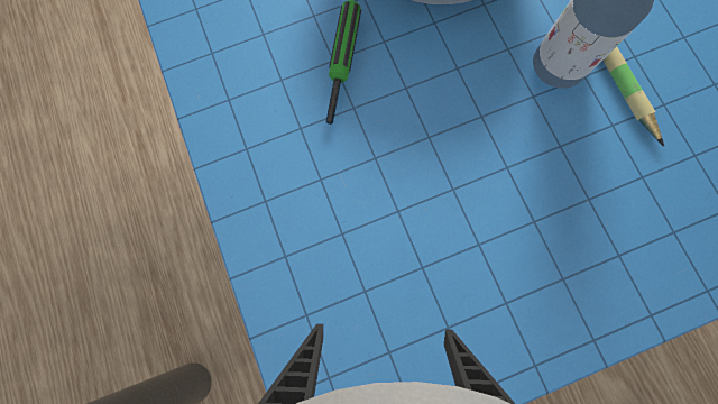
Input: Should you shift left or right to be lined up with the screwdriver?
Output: left
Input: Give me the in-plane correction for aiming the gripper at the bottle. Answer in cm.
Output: 15.1 centimetres right, 11.1 centimetres up
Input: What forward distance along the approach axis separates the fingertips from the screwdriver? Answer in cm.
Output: around 25.4 centimetres
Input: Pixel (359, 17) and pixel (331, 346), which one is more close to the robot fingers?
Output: pixel (331, 346)
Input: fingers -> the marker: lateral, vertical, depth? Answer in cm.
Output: 21.6 centimetres right, 7.2 centimetres up, 23.8 centimetres forward
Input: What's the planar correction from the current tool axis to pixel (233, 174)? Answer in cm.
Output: 11.7 centimetres left, 0.6 centimetres up
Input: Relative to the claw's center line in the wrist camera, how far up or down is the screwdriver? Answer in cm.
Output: 10.7 centimetres up
